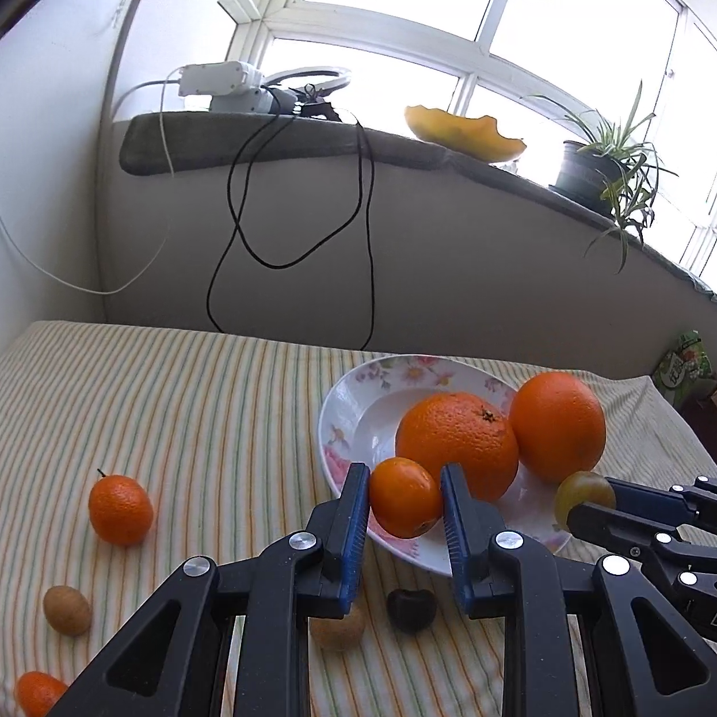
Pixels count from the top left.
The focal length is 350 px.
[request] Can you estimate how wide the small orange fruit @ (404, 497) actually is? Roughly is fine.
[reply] 2 cm.
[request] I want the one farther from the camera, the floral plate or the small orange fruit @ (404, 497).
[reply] The floral plate.
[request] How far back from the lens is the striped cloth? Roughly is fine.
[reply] 20 cm.
